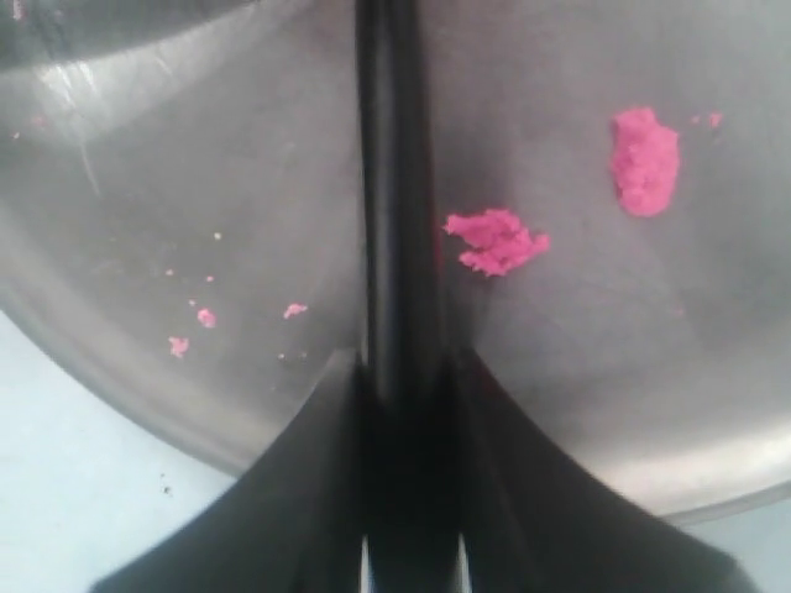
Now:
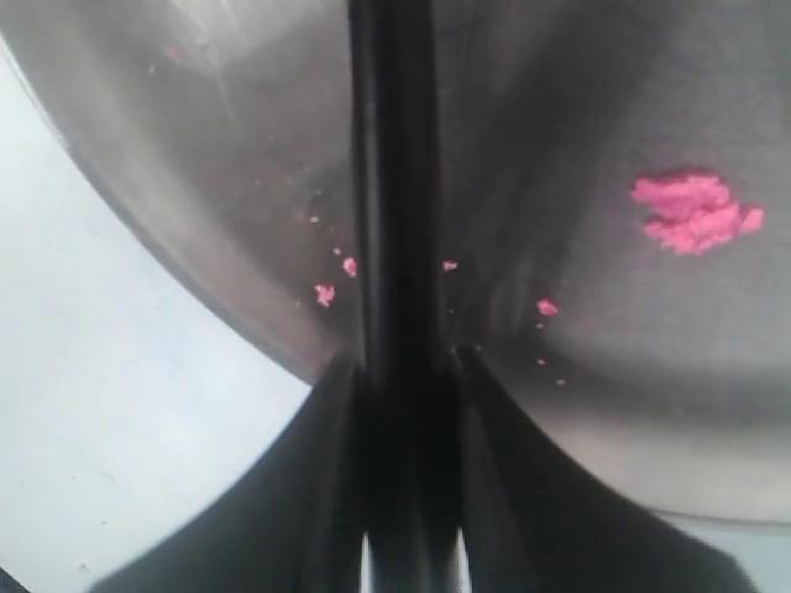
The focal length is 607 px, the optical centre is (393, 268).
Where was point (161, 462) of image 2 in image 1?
out of view
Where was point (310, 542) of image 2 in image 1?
on the gripper
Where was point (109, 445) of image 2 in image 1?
out of view
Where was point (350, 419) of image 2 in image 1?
on the gripper
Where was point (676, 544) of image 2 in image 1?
on the gripper
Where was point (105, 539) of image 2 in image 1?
out of view
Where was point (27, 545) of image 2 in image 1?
out of view
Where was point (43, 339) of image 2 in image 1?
out of view
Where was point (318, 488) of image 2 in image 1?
on the gripper
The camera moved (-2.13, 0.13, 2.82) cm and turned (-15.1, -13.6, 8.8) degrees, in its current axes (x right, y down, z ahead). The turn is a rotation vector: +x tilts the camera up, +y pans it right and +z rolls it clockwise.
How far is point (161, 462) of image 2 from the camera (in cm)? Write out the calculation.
Match in image 1: out of view, so can't triangulate
Depth by eye: about 18.5 cm
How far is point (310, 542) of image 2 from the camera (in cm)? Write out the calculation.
Match in image 1: it moves with the camera, so can't triangulate
Depth by eye: about 6.7 cm
